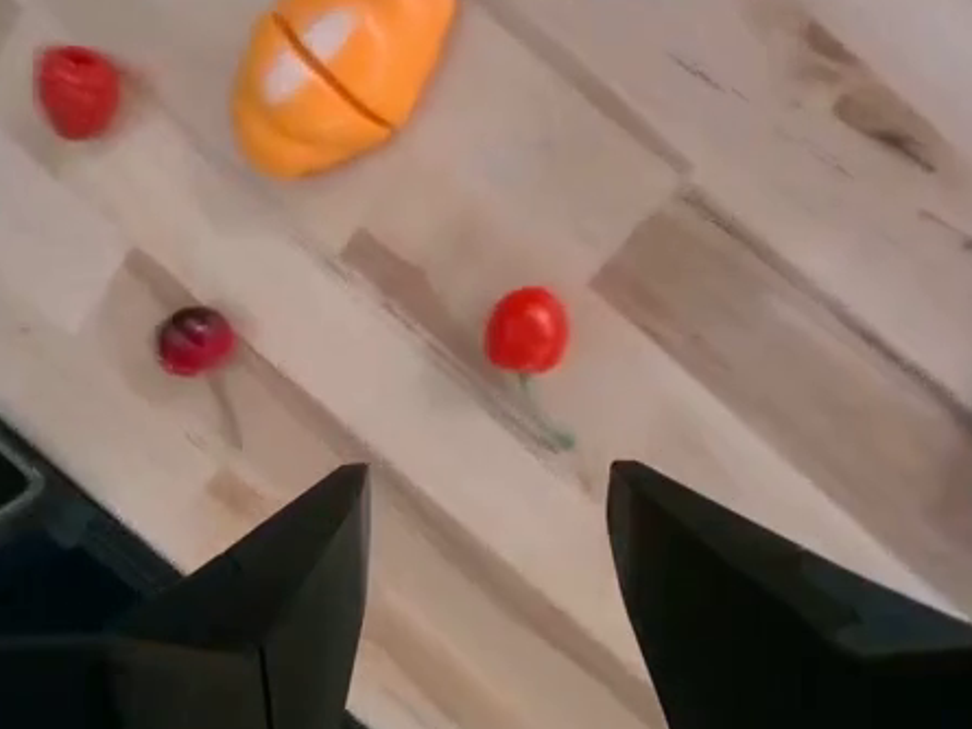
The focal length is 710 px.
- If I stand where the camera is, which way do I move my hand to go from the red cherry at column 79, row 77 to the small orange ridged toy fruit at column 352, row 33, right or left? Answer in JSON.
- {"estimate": "right"}
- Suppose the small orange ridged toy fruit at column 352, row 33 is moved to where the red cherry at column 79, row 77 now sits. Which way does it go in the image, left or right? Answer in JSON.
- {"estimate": "left"}
